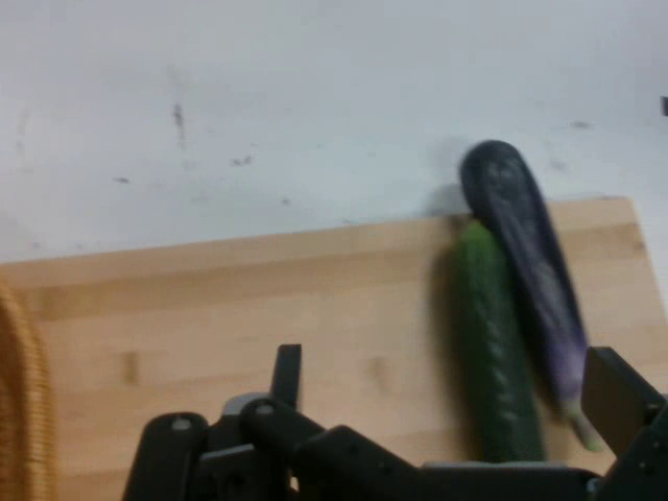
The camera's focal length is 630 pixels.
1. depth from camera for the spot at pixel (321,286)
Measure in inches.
16.2in
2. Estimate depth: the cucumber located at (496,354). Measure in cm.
36.3cm
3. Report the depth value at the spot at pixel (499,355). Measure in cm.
36.2cm
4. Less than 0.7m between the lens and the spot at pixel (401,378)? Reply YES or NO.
YES
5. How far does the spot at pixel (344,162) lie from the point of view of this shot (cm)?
45.0cm
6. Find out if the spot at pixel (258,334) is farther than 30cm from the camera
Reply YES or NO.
YES
